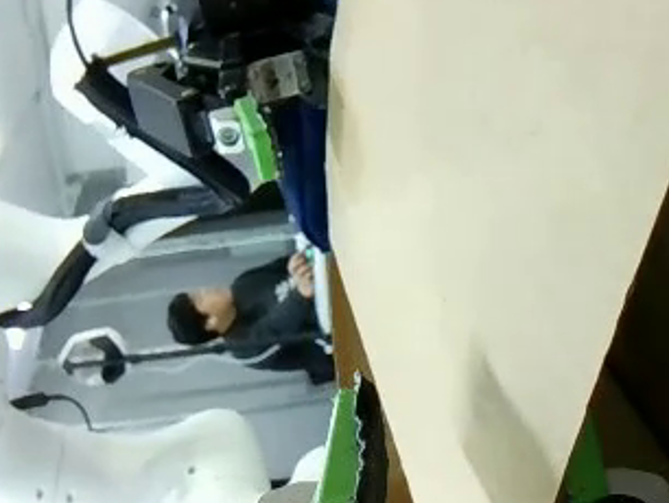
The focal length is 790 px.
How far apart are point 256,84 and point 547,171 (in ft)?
0.800

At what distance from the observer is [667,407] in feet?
0.803

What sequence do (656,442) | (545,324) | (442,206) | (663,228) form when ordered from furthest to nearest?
(656,442), (663,228), (442,206), (545,324)

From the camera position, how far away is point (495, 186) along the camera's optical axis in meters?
0.165

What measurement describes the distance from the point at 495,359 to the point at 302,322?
9.011ft

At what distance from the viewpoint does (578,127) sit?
129 millimetres

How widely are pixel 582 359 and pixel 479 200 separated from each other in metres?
0.054

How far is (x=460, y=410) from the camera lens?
192 mm

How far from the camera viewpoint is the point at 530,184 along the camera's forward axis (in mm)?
149

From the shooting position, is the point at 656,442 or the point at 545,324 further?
the point at 656,442

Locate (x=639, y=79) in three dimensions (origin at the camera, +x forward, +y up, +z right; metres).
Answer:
(0.111, 0.026, 0.045)

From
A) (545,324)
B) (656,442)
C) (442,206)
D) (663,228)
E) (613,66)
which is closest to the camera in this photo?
(613,66)

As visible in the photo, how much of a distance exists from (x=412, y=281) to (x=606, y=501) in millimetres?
117

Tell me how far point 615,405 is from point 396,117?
12.3 cm

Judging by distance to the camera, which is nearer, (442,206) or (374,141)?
(442,206)

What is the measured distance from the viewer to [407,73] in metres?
0.227

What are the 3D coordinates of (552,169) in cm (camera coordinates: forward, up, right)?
(13.9, 1.5, 3.9)

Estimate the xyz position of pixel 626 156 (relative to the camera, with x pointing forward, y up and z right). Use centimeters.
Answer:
(11.5, 1.4, 4.4)

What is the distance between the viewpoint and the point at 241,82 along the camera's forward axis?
368 millimetres

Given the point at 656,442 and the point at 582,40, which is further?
the point at 656,442

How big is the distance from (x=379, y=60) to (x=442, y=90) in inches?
2.68

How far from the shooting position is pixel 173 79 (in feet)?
1.255

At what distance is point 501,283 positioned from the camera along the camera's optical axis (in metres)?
0.164
